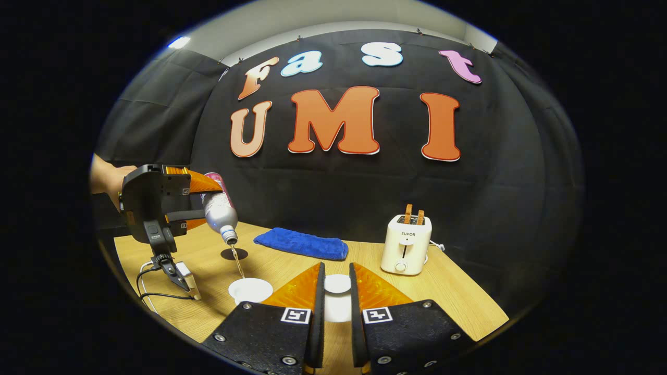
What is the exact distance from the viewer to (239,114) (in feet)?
2.35

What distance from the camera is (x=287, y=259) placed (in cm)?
47.0

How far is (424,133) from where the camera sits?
0.46 metres

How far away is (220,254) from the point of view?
0.41 m

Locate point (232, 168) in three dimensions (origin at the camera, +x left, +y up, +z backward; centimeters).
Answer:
(55.3, 14.0, -75.7)

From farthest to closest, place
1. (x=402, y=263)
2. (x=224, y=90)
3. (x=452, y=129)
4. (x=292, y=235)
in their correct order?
(x=224, y=90), (x=292, y=235), (x=452, y=129), (x=402, y=263)

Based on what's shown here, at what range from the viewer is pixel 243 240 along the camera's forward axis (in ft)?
1.85

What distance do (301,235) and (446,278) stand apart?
0.55 metres

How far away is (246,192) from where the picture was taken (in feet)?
2.45

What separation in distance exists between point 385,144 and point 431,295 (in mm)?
524

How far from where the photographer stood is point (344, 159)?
587 mm

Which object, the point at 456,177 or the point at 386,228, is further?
the point at 386,228

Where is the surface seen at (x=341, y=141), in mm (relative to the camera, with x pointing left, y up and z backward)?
(-20, 205, -574)

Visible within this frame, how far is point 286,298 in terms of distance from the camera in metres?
0.08

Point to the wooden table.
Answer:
(458, 296)

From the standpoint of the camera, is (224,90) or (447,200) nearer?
(447,200)

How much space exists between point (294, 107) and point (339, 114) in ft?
0.74

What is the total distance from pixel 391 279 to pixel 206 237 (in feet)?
2.30

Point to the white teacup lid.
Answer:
(338,285)
